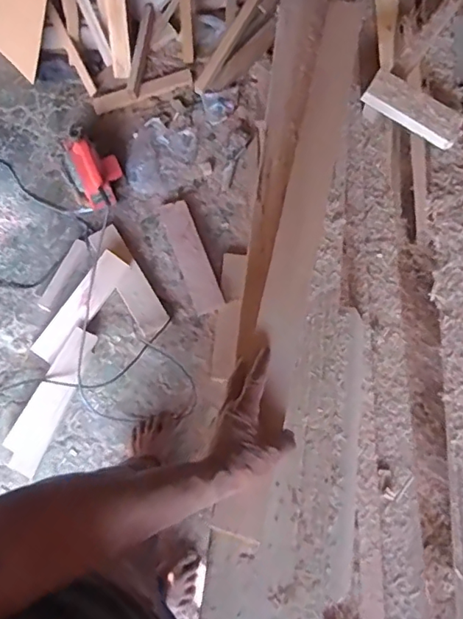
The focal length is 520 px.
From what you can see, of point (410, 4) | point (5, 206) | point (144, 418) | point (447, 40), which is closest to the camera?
point (447, 40)

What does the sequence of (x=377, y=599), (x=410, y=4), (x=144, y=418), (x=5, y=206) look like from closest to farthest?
(x=377, y=599) < (x=410, y=4) < (x=144, y=418) < (x=5, y=206)

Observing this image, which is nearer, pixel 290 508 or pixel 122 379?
pixel 290 508

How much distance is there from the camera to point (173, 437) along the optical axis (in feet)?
4.35

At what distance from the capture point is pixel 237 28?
161.0 centimetres

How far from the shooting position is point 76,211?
5.003ft

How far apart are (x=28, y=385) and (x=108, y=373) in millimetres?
215

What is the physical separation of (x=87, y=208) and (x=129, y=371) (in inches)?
20.08

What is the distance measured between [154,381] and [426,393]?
0.67 metres

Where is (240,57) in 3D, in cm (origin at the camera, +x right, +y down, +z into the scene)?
(2.9, -82.4, 163.8)

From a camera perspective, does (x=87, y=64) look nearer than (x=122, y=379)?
No

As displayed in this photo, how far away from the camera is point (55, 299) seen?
1441 mm

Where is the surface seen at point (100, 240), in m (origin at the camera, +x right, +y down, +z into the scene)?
(-0.378, -0.199, 1.457)

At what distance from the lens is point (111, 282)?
1434mm

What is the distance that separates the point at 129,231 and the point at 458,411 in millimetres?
1031

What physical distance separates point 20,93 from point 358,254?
1.38 meters

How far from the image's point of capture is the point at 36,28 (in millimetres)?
1574

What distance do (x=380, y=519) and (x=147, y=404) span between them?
76.9 cm

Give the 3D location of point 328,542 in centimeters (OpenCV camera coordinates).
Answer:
(11.7, 28.3, 67.7)

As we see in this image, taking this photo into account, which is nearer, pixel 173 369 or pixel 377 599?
pixel 377 599

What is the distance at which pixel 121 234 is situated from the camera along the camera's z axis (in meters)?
1.50

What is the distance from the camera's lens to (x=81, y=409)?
136.8 centimetres

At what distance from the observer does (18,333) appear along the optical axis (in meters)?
1.43
